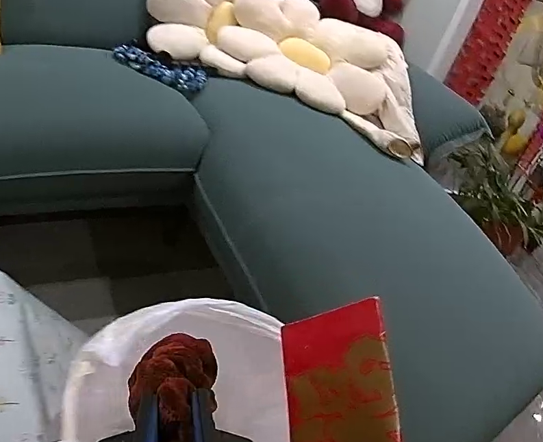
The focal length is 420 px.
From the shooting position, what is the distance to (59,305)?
2.756ft

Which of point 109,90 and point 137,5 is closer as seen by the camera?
point 109,90

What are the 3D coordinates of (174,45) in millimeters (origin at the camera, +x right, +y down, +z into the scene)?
(-250, -510, 1117)

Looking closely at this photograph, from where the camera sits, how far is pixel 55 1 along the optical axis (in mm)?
965

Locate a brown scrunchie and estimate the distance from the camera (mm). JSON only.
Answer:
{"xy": [173, 369], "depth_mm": 133}

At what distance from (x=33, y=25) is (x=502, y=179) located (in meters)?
1.802

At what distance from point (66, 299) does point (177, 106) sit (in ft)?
1.651

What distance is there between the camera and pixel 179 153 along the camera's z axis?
0.849m

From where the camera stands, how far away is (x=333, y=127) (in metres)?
1.075

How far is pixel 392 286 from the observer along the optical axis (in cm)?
67.5

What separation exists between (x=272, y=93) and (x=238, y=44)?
7.95 inches

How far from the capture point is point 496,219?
157.8cm

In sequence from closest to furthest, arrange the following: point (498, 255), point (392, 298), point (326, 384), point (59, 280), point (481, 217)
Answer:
point (326, 384) → point (392, 298) → point (59, 280) → point (498, 255) → point (481, 217)

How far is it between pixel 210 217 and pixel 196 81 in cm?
40.3

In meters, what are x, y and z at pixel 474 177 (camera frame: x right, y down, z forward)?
(0.865, -0.211, 1.634)

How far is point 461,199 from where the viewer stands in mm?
1680

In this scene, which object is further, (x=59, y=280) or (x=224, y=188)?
(x=59, y=280)

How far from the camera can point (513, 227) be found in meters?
1.606
